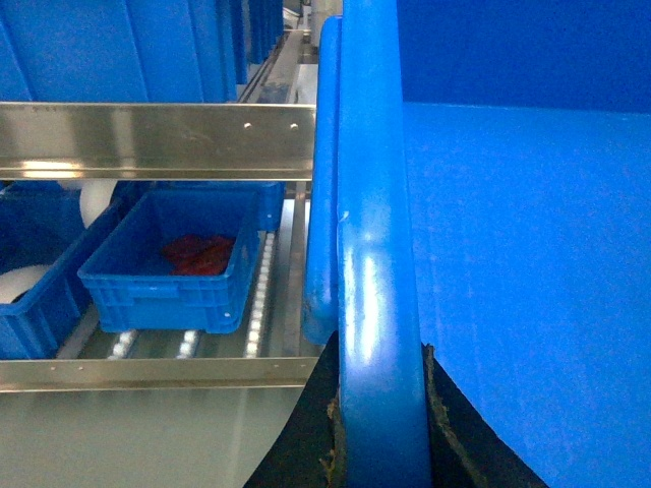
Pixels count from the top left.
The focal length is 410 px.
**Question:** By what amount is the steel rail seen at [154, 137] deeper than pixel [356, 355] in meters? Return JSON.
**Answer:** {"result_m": 0.429}

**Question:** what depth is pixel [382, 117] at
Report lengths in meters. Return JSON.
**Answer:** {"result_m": 0.100}

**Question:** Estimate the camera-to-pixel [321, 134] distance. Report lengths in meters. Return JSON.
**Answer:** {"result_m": 0.114}

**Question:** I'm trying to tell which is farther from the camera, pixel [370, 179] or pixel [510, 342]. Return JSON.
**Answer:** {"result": "pixel [510, 342]"}

